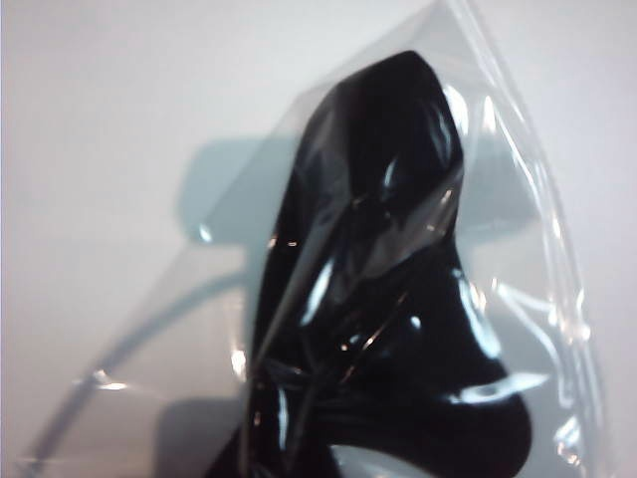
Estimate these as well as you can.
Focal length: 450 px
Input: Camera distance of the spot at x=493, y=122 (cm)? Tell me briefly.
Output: Around 10.6 centimetres.
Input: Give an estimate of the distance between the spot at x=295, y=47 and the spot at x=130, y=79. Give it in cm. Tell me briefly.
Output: About 3.9 centimetres.
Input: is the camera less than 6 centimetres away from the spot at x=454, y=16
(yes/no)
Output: No.
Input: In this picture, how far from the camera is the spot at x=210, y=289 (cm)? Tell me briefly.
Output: Maybe 10.4 centimetres.
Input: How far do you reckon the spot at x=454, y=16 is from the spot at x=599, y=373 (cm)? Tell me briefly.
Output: Around 8.7 centimetres, point to point.
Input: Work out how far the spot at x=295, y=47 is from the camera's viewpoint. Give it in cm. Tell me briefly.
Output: Around 10.5 centimetres.
